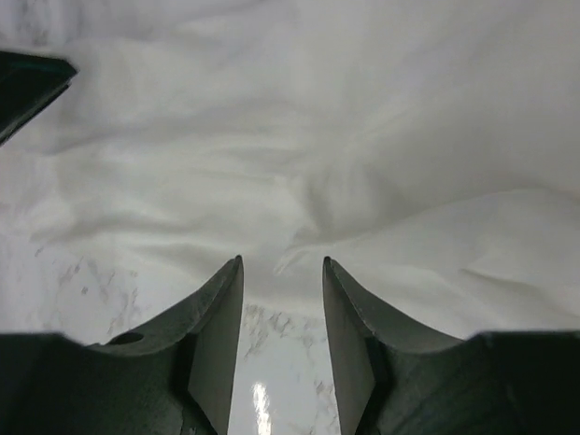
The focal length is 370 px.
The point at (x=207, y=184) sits 280 millimetres from the camera.
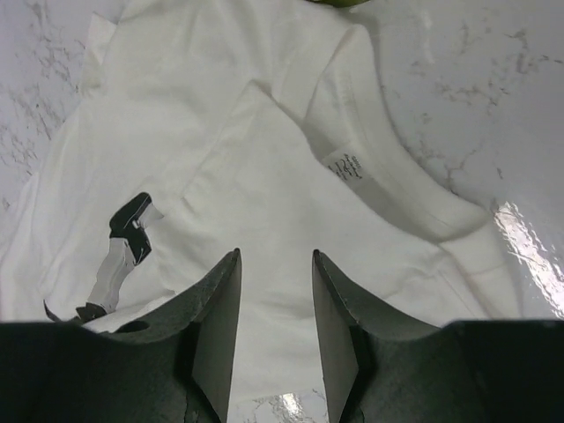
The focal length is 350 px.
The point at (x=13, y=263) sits 488 millimetres from the camera.
